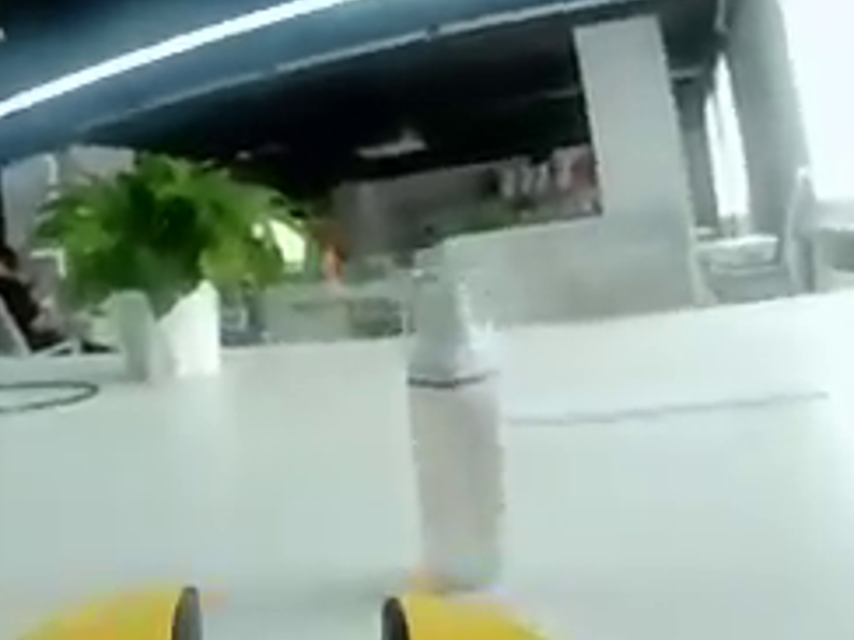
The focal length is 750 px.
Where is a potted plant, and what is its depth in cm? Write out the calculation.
Location: (155, 236)
Edges: (108, 302), (262, 186)
Size in pixels = sqrt((262 - 108)**2 + (302 - 186)**2) = 193 px
True size ~ 26.0 cm
Distance = focal length * true size / size in pixels = 750 * 26.0 / 193 = 101.0 cm
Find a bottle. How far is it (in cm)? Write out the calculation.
Location: (449, 344)
Edges: (409, 431), (497, 428)
Size in pixels = sqrt((497 - 409)**2 + (431 - 428)**2) = 88 px
True size ~ 3.3 cm
Distance = focal length * true size / size in pixels = 750 * 3.3 / 88 = 28.1 cm
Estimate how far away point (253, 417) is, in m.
0.66
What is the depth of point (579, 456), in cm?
40.6
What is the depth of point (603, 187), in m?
4.57
